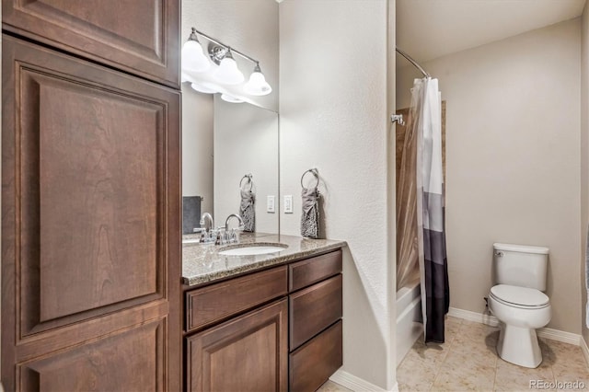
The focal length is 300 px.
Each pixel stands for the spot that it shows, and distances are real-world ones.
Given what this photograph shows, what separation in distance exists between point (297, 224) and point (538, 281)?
197 cm

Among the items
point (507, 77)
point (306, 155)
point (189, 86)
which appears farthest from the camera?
point (507, 77)

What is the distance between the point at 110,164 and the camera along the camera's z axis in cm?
82

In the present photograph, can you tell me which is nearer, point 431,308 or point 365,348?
point 365,348

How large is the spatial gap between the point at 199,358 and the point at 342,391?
1155 millimetres

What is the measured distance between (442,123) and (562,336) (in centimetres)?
201

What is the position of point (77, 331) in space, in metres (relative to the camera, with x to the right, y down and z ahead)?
(-0.54, 0.34, 0.76)

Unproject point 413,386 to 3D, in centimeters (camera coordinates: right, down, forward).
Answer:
(73, 117, 185)

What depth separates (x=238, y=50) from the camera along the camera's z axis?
1.97 metres

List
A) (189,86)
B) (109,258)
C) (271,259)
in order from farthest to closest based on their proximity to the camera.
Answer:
(189,86) > (271,259) > (109,258)

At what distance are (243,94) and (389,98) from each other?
93 centimetres

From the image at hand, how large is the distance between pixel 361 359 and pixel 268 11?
7.82ft

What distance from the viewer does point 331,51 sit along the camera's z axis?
6.32 feet

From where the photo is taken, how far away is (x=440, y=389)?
182cm

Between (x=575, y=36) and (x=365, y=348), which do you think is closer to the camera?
(x=365, y=348)

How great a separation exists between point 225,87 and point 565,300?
3.03m

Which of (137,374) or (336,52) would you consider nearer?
(137,374)

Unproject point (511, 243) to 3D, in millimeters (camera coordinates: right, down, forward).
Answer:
(1864, 408, 2602)

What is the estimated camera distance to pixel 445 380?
6.27ft

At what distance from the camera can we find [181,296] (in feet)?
3.29

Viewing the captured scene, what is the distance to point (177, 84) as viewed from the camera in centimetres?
101

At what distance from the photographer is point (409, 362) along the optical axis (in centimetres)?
212

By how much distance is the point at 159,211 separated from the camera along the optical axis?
3.07 ft
